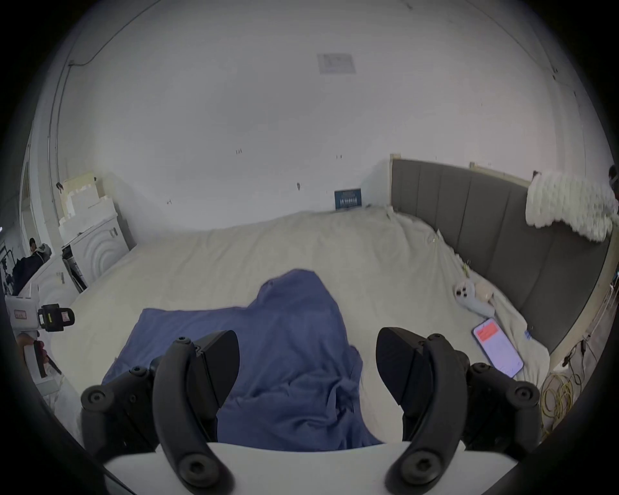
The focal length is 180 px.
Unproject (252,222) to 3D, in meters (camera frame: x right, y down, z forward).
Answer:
(-0.391, -0.176, 1.208)

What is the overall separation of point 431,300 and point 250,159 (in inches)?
45.38

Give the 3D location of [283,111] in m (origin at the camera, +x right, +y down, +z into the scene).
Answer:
(-0.160, -0.818, 0.892)

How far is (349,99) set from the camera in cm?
86.6

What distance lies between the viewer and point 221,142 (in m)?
0.949

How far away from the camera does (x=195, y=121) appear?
0.851 meters

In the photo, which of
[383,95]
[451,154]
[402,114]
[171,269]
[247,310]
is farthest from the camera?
[451,154]

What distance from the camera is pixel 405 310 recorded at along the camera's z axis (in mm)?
389

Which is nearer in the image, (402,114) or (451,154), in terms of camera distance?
(402,114)

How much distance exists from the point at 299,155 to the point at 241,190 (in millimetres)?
432

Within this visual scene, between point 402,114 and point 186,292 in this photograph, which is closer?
point 186,292

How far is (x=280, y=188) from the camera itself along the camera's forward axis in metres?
1.117

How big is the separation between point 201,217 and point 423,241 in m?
1.349

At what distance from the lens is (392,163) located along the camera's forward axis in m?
0.975

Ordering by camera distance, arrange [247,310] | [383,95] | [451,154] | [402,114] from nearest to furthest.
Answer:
[247,310] → [383,95] → [402,114] → [451,154]

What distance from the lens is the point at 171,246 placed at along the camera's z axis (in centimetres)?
96.0

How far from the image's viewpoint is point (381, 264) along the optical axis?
556 millimetres

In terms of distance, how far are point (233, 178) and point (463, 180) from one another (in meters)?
1.205

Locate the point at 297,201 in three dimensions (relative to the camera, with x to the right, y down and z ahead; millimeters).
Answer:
(-84, -303, 1162)

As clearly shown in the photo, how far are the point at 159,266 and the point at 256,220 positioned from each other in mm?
686

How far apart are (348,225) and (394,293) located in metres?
0.474

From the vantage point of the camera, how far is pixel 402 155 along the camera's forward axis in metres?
1.038

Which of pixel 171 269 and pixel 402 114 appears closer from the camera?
pixel 171 269
